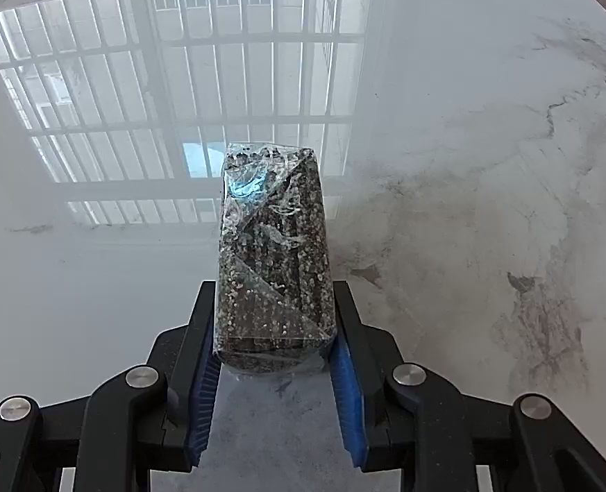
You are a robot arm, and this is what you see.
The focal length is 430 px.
Need to know the nearer one: the spot at <39, 82> or the spot at <304, 454>.
the spot at <304, 454>
Need to know the nearer one: the spot at <541, 230> or the spot at <357, 125>.
the spot at <541, 230>
What is the depth value of the spot at <46, 291>? Say it as you would aloud.
one hundred twenty-nine millimetres
Is the separation between the spot at <414, 291> and the camera under 80 millimetres? Yes or no?
no
the camera and the spot at <498, 370> less than 200 millimetres apart? Yes or no?
yes
Give the 3D distance separating the spot at <46, 291> and the spot at <414, 291>. Say it as you would aloud.
one hundred twenty-five millimetres
